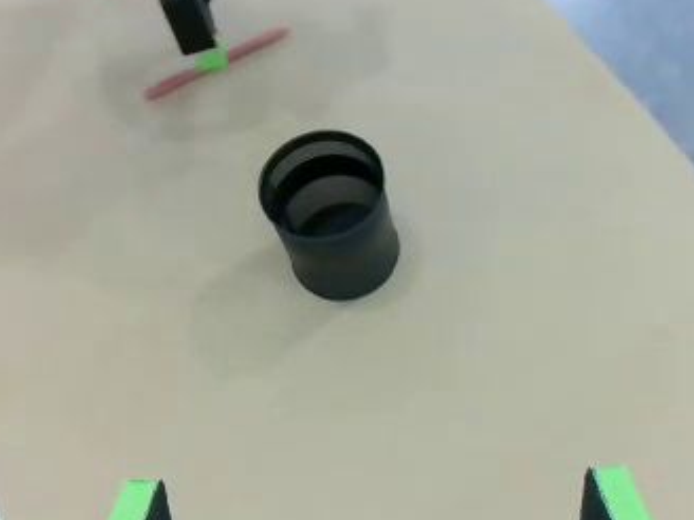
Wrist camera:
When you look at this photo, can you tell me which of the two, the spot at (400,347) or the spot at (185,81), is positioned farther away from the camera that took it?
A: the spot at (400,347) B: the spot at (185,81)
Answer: B: the spot at (185,81)
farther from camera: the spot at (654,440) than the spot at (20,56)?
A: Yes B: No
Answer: B: No
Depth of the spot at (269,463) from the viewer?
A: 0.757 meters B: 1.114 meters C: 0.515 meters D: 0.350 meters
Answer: C: 0.515 meters
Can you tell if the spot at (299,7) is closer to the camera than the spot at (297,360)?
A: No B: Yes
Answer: A: No
